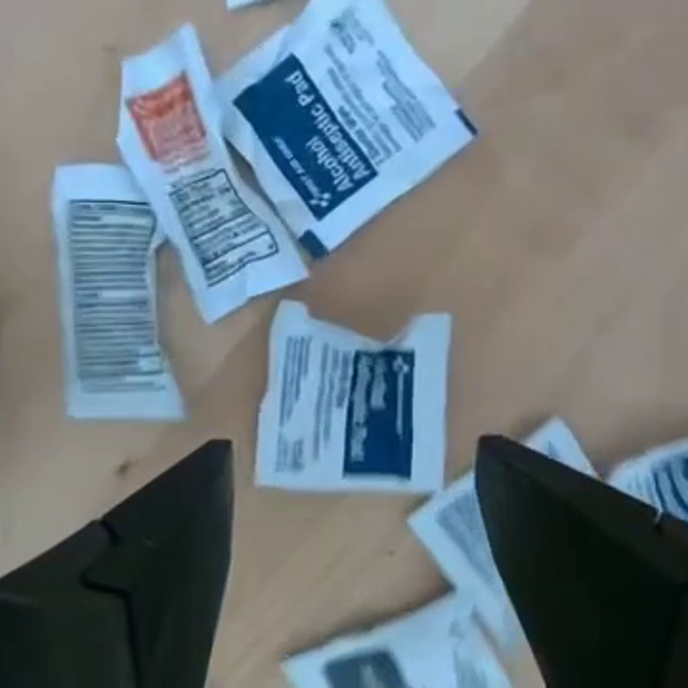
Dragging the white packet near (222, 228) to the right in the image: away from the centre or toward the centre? Toward the centre
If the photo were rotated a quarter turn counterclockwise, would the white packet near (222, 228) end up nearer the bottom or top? Bottom
